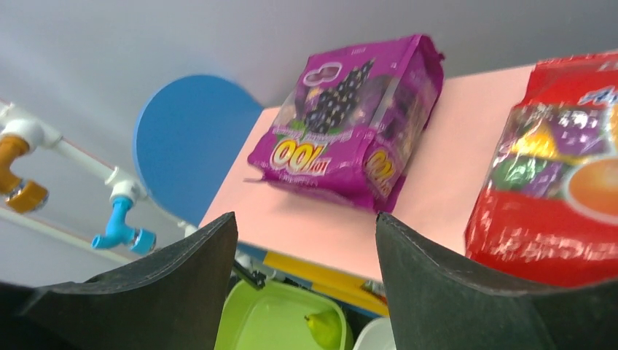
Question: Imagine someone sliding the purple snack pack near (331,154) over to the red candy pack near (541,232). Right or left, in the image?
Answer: Right

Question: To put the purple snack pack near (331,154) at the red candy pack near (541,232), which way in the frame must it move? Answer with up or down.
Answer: Down

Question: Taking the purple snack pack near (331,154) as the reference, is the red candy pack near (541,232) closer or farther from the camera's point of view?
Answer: Closer

